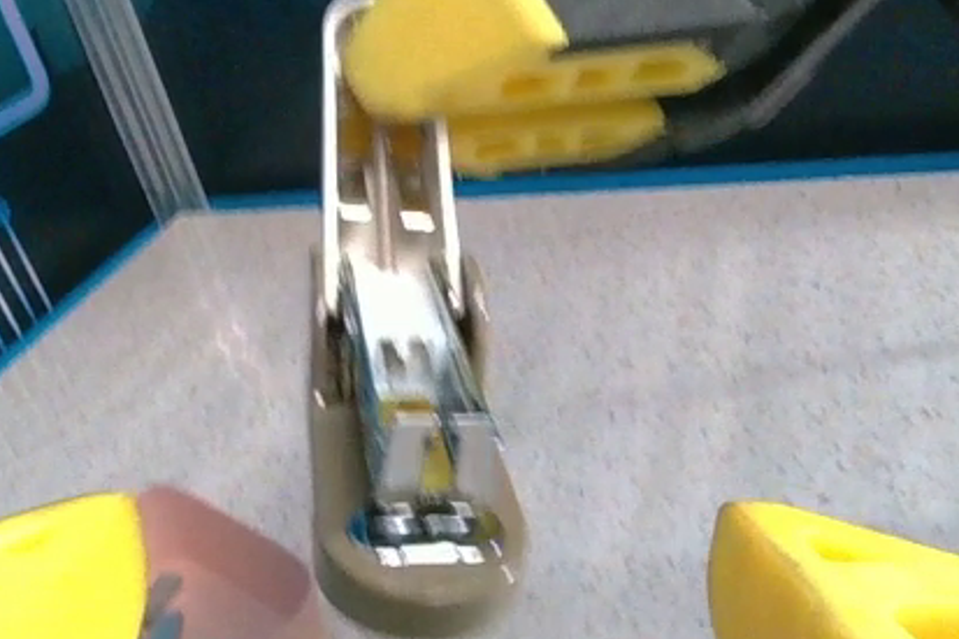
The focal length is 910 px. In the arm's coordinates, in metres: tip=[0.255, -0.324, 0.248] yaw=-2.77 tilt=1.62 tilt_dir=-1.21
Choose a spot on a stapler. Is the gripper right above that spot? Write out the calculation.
Stapler: at (412, 428)
Where the gripper would land: below the picture
Gap right in the picture ~ -0.003 m
Gap up in the picture ~ 0.026 m
Picture right, in the arm's axes = (cos(yaw), sin(yaw)) = (cos(-2.77), sin(-2.77)) = (-0.932, -0.363)
Picture up, in the arm's axes = (-sin(yaw), cos(yaw)) = (0.363, -0.932)
Move = gap right * picture right + gap up * picture up = -0.003 * (-0.932, -0.363) + 0.026 * (0.363, -0.932) = (0.012, -0.023) m
New position = tip + move = (0.255, -0.324) + (0.012, -0.023) = (0.267, -0.347) m
Length of the move = sqrt(0.012**2 + (-0.023)**2) = 0.026 m
Lined up (within 0.02 m)? 0.026 >= 0.02, so no
